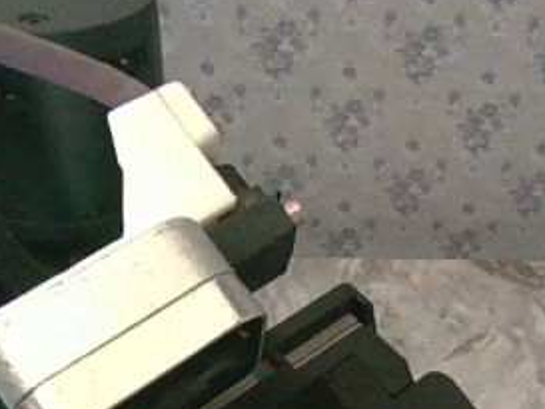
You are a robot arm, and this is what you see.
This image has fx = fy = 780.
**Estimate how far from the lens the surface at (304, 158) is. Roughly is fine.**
Around 70 cm

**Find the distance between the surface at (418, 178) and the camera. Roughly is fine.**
Around 71 cm

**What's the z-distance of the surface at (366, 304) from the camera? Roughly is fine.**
Around 20 cm

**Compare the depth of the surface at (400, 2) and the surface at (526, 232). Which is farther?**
The surface at (526, 232)

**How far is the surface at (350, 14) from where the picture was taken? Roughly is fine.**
Around 63 cm

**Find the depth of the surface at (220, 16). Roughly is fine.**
Around 64 cm

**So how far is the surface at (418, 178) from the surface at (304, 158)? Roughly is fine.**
Around 10 cm

